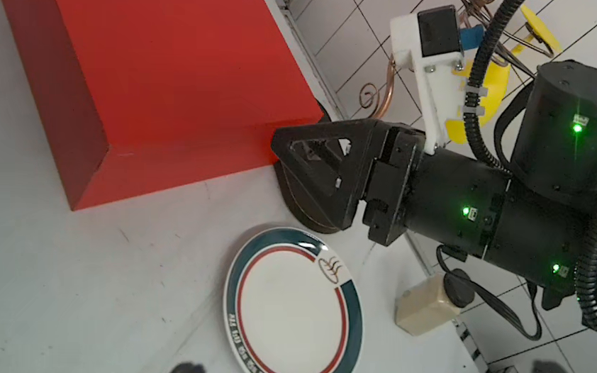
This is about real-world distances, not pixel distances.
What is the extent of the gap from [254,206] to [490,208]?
37.3cm

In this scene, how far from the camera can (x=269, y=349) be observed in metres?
0.543

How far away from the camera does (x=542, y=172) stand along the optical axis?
257 mm

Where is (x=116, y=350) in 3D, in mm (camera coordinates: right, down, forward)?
(-156, 130, 463)

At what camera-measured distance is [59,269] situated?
463 mm

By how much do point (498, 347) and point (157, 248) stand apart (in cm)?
53.7

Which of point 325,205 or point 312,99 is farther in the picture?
point 312,99

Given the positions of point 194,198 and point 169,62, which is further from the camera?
point 194,198

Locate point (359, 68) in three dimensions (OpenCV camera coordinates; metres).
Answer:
(0.108, -0.193, 0.800)

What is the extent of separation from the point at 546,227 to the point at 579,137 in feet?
0.191

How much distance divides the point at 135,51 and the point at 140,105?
0.056m

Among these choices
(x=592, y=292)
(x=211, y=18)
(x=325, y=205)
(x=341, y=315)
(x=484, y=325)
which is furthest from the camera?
(x=484, y=325)

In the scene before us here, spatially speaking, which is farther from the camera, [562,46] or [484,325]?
[484,325]

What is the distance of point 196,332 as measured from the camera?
1.672 feet

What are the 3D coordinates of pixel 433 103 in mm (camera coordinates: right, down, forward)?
(94, -54, 318)

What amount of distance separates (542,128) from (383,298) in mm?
464

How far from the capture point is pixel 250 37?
562 millimetres

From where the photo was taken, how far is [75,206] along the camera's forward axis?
48.3 centimetres

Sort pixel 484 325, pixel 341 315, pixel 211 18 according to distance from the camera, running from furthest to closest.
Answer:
1. pixel 484 325
2. pixel 341 315
3. pixel 211 18

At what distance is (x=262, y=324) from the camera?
550 mm

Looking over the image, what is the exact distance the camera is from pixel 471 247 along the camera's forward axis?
296mm

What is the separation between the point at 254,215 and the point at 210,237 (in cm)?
6.6

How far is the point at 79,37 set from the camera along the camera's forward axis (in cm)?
42.6
